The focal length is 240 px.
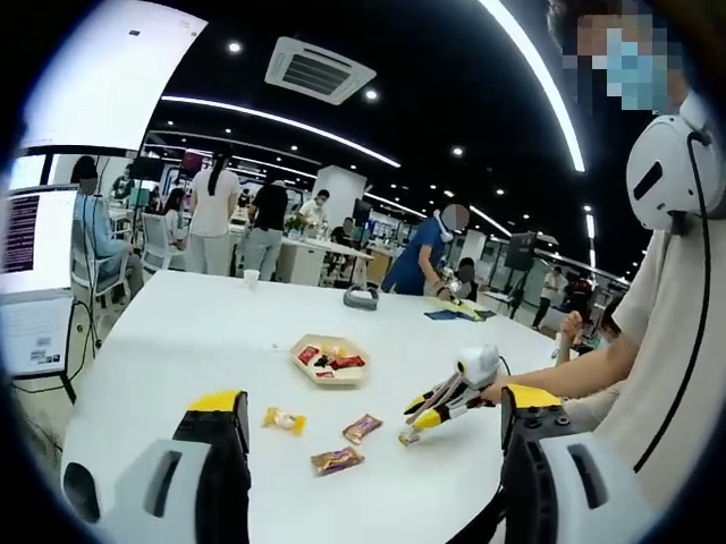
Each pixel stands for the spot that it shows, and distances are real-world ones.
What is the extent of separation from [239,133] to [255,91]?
2464 millimetres

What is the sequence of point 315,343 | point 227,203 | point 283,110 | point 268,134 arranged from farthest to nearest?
point 268,134 → point 283,110 → point 227,203 → point 315,343

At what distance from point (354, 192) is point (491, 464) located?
223.80 inches

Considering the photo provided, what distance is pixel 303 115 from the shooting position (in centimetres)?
310.9

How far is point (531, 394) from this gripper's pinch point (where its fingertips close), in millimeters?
88

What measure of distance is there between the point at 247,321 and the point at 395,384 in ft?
1.582

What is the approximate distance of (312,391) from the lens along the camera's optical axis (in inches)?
18.56

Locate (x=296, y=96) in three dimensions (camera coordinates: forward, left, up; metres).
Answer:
(2.555, 1.046, 2.585)

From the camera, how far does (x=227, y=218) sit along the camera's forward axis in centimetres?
167.9

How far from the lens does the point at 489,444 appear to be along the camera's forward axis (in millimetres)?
389

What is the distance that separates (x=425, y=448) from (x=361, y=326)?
567mm

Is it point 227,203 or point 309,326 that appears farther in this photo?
point 227,203

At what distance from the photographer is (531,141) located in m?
2.109

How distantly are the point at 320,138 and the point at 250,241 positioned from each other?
10.986ft

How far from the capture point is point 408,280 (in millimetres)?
1797

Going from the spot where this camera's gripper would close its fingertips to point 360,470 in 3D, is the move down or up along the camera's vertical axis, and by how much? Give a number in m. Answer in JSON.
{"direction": "down", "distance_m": 0.258}

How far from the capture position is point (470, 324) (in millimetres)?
1330

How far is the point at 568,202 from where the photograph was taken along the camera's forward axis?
3110 mm

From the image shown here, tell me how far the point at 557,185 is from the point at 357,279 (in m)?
4.035

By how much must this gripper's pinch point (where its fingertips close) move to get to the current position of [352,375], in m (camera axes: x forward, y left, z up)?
(0.441, 0.043, -0.190)

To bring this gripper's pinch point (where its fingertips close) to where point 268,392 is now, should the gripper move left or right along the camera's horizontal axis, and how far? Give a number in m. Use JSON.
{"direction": "left", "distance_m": 0.206}

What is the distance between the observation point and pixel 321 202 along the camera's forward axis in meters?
4.203

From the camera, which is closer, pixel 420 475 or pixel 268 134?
pixel 420 475

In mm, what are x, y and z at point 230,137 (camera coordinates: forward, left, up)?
(4364, 3403, 3453)

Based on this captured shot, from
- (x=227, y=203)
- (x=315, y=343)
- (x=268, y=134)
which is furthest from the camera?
(x=268, y=134)

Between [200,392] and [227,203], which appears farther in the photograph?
[227,203]

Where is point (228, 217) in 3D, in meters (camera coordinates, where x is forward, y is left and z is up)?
(1.689, 1.173, 0.515)
